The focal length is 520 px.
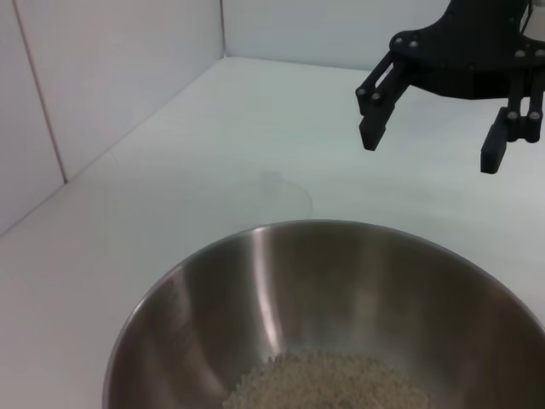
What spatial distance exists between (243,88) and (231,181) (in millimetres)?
235

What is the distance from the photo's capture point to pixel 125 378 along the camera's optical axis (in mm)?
256

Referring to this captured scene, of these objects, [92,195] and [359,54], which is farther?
[359,54]

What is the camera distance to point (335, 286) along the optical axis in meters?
0.353

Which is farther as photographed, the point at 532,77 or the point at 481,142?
the point at 481,142

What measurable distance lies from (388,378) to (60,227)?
12.67 inches

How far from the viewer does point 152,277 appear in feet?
1.413

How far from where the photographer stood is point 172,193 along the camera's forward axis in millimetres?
527

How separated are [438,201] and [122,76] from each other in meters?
0.372

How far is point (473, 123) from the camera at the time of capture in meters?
0.628

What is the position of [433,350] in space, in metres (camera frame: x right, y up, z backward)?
(0.105, -0.091, -0.330)

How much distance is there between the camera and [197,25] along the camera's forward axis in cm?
73.1

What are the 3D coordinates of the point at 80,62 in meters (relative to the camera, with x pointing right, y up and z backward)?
(-0.188, 0.145, -0.527)

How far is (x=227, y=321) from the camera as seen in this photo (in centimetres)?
33.6

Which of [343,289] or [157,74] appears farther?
[157,74]

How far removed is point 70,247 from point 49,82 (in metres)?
0.160

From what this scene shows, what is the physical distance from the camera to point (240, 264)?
1.103ft
